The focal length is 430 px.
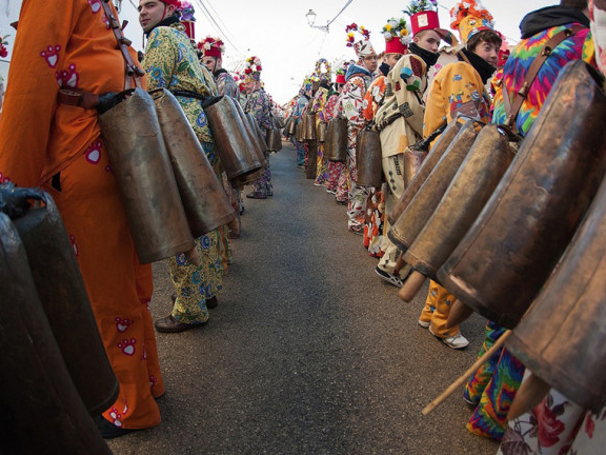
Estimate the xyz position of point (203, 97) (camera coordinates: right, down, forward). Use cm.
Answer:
(-66, -86, 287)

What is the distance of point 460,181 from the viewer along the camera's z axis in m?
1.12

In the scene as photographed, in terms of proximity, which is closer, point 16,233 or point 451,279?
point 16,233

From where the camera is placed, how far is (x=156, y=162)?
60.4 inches

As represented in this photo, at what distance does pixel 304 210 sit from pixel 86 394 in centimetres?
687

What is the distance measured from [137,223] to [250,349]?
5.14 feet

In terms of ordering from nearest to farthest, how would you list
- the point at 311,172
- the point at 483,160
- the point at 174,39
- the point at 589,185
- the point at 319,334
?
the point at 589,185
the point at 483,160
the point at 174,39
the point at 319,334
the point at 311,172

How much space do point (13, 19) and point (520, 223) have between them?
5404 mm

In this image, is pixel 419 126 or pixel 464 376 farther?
pixel 419 126

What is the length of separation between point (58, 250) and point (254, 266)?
3752 millimetres

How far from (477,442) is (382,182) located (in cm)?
251

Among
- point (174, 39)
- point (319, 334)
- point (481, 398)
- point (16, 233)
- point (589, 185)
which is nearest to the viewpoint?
point (16, 233)

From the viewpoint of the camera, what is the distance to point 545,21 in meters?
1.70

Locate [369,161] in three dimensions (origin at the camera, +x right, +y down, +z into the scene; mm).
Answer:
(619, -612, 4057)

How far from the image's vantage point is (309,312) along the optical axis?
346 centimetres

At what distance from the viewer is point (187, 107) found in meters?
2.81

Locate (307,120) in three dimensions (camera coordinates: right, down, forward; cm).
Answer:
(12, -270, 1099)

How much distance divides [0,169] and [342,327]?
7.77ft

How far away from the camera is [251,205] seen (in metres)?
7.85

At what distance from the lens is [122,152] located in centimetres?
154

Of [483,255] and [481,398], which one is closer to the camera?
[483,255]

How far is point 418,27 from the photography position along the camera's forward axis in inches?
150

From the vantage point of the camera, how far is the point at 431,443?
2.06m
